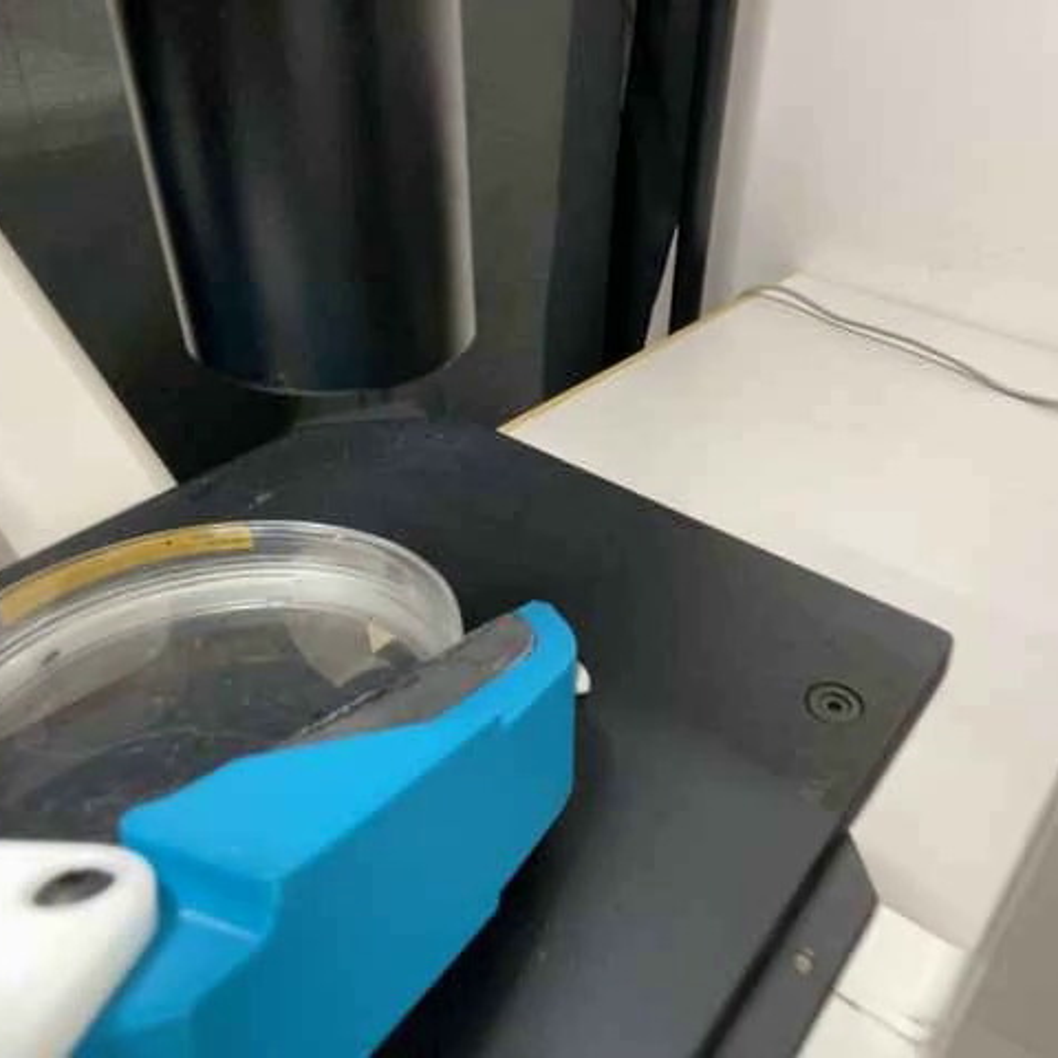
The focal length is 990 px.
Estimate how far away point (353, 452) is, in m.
0.285
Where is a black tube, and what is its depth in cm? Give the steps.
Location: (300, 122)
Opposite edges: (154, 199), (466, 183)
Apparent size = √((466 − 154)² + (199 − 183)²) = 312 px
True size ≈ 4.2 cm
Distance = focal length × true size ÷ apparent size = 990 × 4.2 ÷ 312 = 13.3 cm
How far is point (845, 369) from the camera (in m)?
0.757
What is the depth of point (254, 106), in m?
0.121
